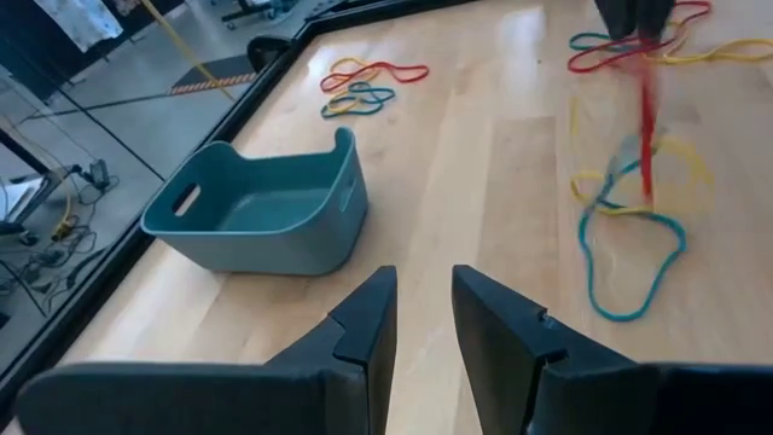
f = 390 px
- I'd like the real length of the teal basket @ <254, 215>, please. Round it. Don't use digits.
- sixteen centimetres
